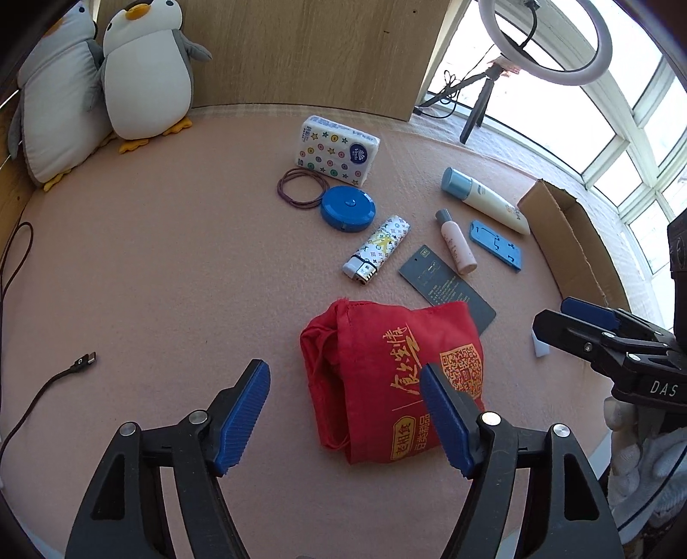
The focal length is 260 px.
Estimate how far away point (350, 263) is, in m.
0.200
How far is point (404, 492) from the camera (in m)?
0.140
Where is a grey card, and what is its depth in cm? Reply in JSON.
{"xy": [425, 270], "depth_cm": 22.7}
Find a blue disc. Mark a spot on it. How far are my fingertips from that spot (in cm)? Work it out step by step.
Where the fingertips would meet: pixel (344, 362), depth ~ 13.1 cm
Blue disc: pixel (347, 208), depth ~ 22.1 cm
Ahead = object depth - fingertip depth = 22.1 - 13.1 = 9.0 cm
Right of the fingertips ~ 0.2 cm
Down from the fingertips ~ -10.8 cm
Total distance = sqrt(ahead**2 + right**2 + down**2) = sqrt(9.0**2 + 0.2**2 + (-10.8)**2) = 14.1 cm
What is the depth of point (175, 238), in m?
0.183
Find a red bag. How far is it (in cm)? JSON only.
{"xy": [366, 352], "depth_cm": 13.7}
